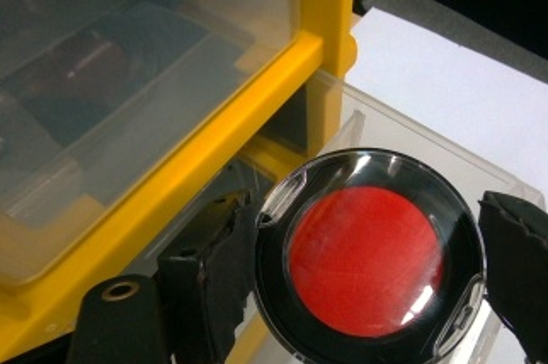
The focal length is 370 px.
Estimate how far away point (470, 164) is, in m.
0.137
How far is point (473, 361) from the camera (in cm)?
10.0
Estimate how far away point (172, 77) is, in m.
0.097
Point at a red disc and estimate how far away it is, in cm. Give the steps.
Pixel: (365, 254)
Endpoints: (311, 207), (417, 312)
Span in the image = √((417 − 311)² + (312 − 207)²) = 149 px
True span ≈ 3.4 cm
Depth = focal length × true span ÷ span in the image = 370 × 3.4 ÷ 149 = 8.4 cm
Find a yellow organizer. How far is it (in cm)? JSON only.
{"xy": [24, 310], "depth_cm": 8.4}
